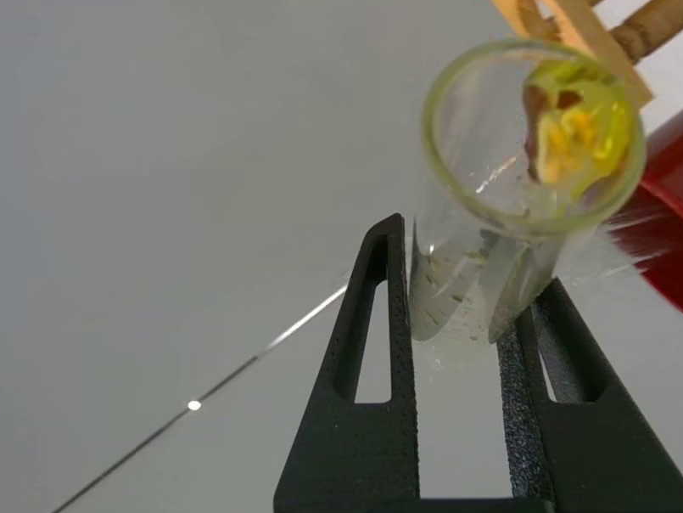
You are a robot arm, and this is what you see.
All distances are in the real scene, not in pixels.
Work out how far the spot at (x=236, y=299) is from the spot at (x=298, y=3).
roughly 211 millimetres
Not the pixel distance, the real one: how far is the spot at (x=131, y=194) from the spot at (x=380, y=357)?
roughly 210 millimetres
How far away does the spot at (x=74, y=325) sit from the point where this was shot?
roughly 412 millimetres
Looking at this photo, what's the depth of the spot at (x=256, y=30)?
roughly 384 millimetres
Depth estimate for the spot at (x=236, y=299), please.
roughly 403 millimetres
